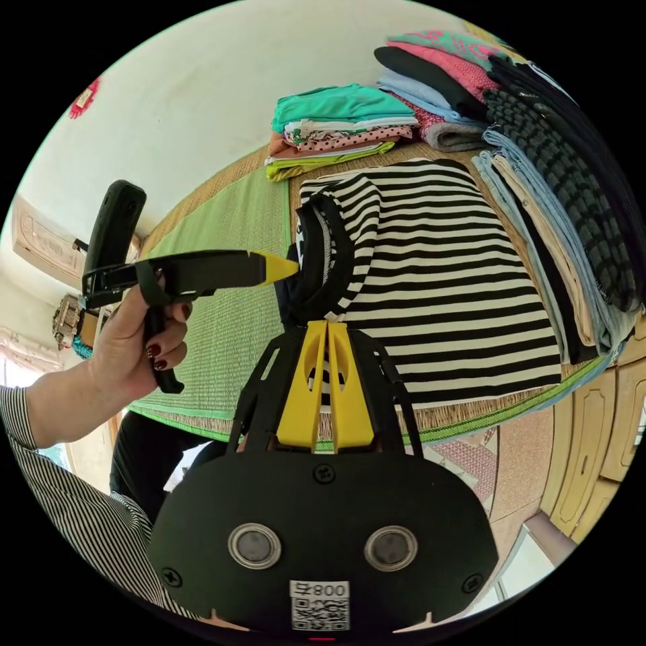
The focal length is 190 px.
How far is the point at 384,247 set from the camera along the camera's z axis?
0.213 metres

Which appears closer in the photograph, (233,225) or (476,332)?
(476,332)

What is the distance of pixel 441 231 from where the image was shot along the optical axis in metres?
0.194

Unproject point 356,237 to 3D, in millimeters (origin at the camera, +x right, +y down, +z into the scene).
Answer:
(40, -108, 211)

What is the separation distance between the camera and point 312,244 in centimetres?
21.0

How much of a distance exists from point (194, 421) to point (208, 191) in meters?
0.867

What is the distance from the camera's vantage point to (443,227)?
193 millimetres

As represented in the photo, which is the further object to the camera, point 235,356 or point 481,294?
point 235,356

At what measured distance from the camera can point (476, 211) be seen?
0.586ft

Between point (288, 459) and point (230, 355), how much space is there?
28.8 cm

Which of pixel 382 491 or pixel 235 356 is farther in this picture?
pixel 235 356

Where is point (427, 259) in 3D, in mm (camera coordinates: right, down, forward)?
(123, -80, 196)

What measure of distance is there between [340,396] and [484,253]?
24.5 centimetres

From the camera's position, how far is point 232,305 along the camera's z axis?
324 mm

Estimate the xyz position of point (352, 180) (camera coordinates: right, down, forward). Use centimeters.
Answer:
(4.0, -20.8, 21.8)

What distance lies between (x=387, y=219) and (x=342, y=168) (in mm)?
266

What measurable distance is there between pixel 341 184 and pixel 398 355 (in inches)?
9.37

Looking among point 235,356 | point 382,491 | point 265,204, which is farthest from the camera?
point 265,204

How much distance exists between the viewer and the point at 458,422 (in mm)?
162

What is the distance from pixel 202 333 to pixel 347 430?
1.229 feet

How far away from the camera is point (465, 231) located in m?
0.183

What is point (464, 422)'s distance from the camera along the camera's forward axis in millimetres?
160

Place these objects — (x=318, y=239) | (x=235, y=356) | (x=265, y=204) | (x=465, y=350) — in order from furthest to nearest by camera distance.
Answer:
(x=265, y=204), (x=235, y=356), (x=318, y=239), (x=465, y=350)
